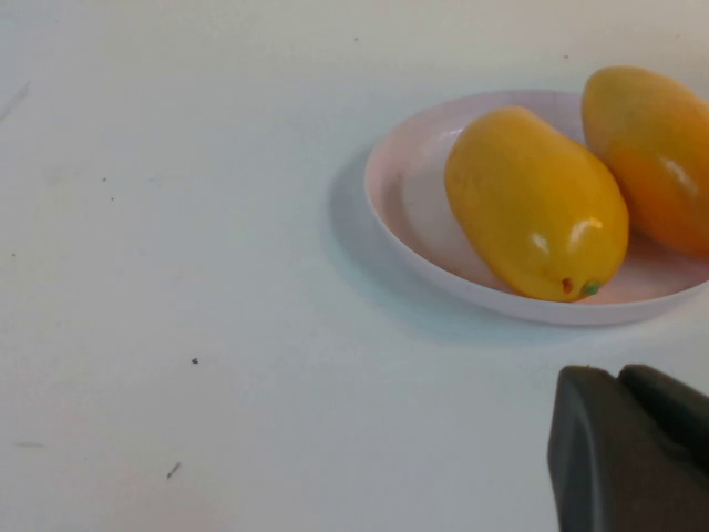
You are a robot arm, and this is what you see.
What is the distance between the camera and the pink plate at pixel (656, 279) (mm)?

294 mm

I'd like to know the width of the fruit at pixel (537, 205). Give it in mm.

62 mm

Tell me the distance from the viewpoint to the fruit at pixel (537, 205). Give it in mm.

265 mm

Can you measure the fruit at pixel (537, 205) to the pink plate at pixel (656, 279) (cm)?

7.2 cm

